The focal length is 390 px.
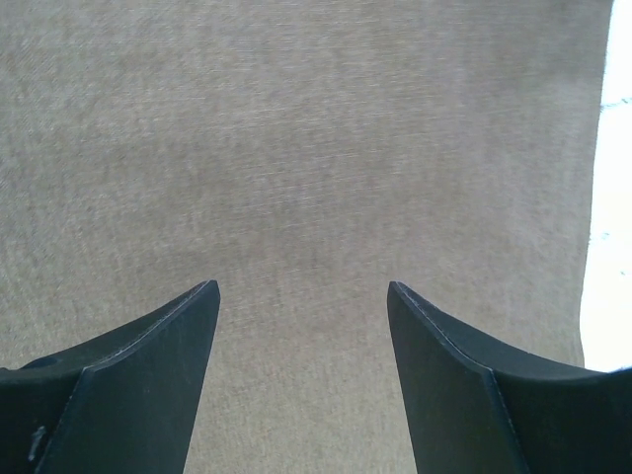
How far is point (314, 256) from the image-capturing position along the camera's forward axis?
268 mm

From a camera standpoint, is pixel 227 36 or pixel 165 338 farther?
pixel 227 36

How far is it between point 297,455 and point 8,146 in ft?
0.929

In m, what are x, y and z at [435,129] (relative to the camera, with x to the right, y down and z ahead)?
(0.084, -0.080, 0.277)

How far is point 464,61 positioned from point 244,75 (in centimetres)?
15.7

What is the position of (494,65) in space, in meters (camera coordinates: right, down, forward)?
(0.129, -0.129, 0.281)

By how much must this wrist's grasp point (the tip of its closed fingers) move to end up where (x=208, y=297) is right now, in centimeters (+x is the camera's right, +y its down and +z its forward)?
(-3.3, 0.1, -1.2)

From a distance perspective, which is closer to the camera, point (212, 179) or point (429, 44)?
point (212, 179)

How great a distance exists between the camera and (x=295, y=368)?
0.939 feet

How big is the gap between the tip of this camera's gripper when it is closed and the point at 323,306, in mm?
134

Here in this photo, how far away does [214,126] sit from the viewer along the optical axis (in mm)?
225

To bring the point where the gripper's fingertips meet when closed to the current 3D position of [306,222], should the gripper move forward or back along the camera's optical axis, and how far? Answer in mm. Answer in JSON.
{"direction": "forward", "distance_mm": 110}

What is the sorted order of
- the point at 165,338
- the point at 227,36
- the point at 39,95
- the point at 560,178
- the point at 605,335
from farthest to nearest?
the point at 605,335
the point at 560,178
the point at 227,36
the point at 39,95
the point at 165,338

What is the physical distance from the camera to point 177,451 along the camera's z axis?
10.7 centimetres

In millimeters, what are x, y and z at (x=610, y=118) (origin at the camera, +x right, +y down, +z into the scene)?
(255, -108, 334)

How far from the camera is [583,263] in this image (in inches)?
14.45

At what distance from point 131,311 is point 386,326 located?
0.600 feet

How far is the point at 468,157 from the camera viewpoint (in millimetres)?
292

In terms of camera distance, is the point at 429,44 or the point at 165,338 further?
the point at 429,44

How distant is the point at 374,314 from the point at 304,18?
0.681 feet

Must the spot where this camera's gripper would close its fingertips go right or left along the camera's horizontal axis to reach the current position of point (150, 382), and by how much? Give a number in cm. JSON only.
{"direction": "left", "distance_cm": 3.3}

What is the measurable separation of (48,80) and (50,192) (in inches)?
2.23

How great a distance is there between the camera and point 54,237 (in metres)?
0.211

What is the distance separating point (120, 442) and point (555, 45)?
36.6cm

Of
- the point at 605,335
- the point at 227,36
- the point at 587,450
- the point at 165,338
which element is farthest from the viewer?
the point at 605,335

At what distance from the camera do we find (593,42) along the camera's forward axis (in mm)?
307

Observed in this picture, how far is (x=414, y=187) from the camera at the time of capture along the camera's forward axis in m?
0.282
